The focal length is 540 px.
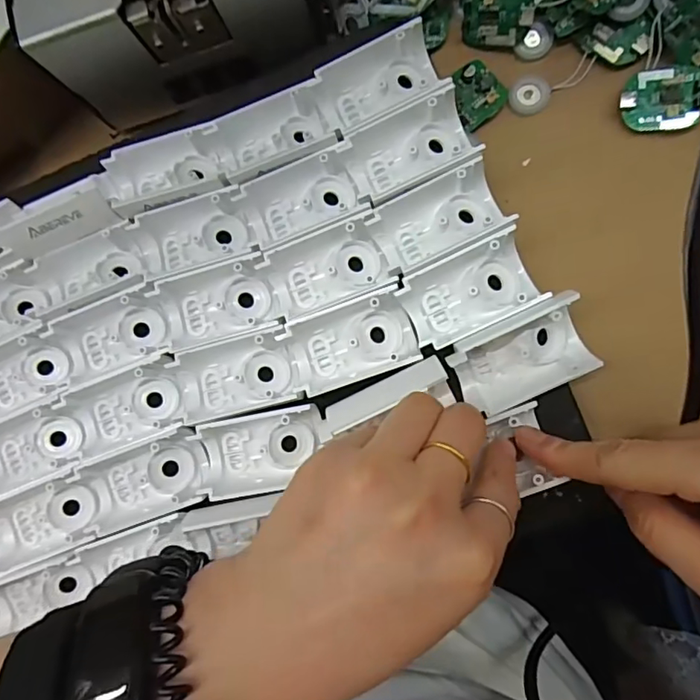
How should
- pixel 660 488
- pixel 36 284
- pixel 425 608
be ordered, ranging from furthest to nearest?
pixel 36 284, pixel 660 488, pixel 425 608

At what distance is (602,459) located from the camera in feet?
0.646

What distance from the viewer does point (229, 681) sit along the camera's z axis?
15.7 cm

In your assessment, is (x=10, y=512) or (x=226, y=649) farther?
(x=10, y=512)

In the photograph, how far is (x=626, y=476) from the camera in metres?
0.191

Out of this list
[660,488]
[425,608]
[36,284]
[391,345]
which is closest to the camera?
[425,608]

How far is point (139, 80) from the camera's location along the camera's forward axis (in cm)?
26.3

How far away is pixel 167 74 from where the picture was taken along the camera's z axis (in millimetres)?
263

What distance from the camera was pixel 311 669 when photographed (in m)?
0.159

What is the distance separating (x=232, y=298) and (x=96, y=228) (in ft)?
0.245

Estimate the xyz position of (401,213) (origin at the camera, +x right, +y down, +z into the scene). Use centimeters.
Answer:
(2.4, -6.4, 25.1)

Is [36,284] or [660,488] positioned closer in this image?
[660,488]

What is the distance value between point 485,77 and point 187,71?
0.485 ft

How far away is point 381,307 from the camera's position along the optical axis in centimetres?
24.7

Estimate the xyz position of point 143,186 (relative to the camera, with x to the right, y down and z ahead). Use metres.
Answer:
(-0.105, -0.083, 0.272)

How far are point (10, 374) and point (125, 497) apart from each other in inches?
3.53

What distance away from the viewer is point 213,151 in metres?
0.267

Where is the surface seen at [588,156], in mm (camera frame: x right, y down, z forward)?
(117, -94, 262)

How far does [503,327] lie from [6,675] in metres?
0.211

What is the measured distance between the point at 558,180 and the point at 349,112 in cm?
10.8

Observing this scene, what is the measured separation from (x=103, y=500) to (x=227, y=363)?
3.54 inches

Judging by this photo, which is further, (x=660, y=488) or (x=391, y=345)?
(x=391, y=345)

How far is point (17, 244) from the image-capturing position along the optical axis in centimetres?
25.4
